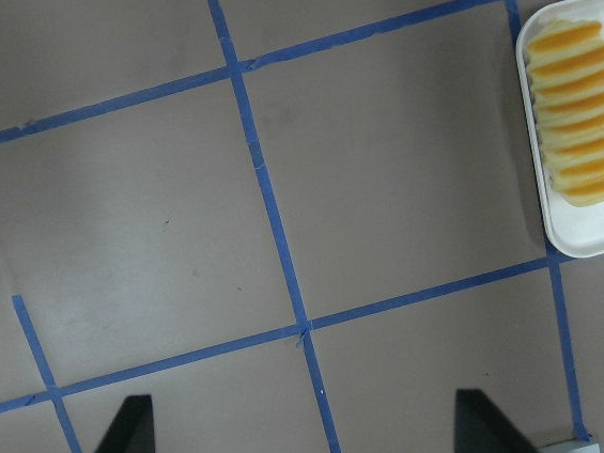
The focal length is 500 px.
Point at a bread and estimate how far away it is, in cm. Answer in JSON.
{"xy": [567, 50], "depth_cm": 38.4}
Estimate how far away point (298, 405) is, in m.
0.477
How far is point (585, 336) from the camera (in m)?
0.469
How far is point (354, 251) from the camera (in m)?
0.450
